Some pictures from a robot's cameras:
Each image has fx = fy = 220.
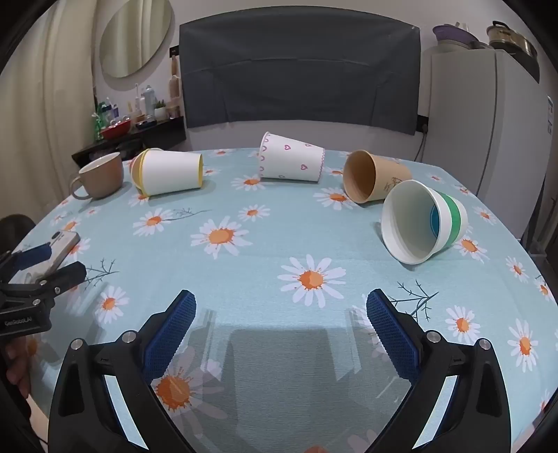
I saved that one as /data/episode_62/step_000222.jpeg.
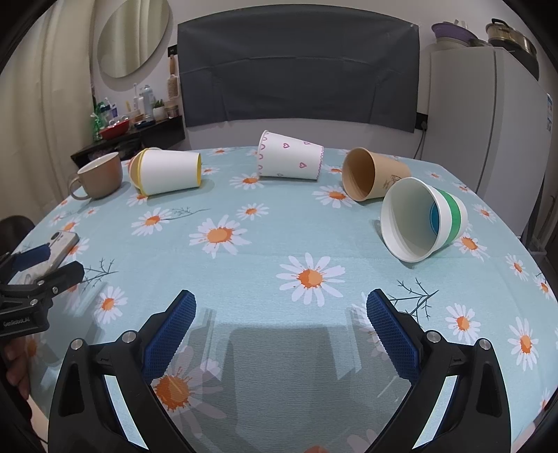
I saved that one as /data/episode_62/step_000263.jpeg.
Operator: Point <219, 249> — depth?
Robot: 7.8 in
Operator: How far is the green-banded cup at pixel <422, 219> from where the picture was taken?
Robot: 8.2 in
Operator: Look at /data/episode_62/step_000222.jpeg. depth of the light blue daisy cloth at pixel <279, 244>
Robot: 8.1 in
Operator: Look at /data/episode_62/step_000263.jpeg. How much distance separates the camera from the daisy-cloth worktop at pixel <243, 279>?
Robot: 6.6 in
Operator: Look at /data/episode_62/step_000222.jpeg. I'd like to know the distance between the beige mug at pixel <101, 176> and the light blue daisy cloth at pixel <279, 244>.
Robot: 14.0 in
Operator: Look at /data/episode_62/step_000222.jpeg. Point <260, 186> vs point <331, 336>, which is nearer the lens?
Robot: point <331, 336>
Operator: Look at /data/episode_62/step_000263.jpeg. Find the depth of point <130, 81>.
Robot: 29.8 in
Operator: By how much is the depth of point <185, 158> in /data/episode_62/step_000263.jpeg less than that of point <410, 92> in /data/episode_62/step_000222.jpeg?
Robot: 17.1 in
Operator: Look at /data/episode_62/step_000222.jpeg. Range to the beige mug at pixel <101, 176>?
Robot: 11.2 in
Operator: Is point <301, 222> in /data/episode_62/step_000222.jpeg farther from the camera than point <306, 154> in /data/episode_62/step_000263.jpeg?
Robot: no
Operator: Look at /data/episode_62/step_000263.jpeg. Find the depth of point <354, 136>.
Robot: 35.5 in
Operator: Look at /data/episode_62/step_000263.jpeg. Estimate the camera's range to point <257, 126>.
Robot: 36.6 in
